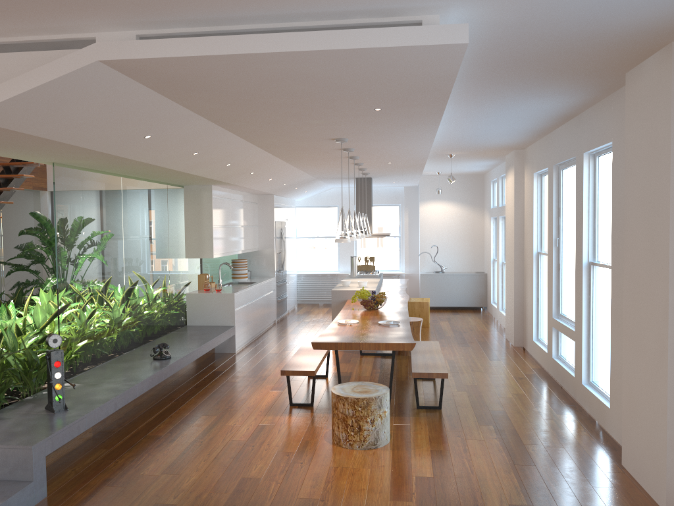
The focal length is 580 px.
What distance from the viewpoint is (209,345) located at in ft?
22.4

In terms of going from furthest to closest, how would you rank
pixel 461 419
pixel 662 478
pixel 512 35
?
pixel 461 419
pixel 662 478
pixel 512 35

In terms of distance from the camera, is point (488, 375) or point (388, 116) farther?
point (488, 375)

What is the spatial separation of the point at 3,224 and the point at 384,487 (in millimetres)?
6634

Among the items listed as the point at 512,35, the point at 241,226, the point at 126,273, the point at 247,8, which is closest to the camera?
the point at 247,8

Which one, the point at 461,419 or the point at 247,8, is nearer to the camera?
the point at 247,8

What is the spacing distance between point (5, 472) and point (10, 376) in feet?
4.07

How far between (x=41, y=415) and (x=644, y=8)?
176 inches

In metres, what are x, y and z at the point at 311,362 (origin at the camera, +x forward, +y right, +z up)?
(5.65, -0.25, -1.05)

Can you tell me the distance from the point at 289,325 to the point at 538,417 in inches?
221

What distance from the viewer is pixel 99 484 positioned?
387 centimetres

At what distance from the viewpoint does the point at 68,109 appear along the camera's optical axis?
3360 millimetres

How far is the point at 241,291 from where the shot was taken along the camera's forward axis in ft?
26.9

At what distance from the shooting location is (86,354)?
5.45 m

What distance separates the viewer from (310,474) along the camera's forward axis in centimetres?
400

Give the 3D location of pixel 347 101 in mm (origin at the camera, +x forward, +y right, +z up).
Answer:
(3917, 73, 1014)

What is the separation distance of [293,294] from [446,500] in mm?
8579

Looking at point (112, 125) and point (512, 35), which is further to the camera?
point (112, 125)

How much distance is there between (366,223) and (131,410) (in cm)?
484

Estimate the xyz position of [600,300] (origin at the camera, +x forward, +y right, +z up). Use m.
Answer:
(5.12, 2.31, -0.41)

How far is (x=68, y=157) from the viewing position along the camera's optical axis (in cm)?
464

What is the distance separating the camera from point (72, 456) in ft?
14.3

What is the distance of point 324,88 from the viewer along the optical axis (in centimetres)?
353
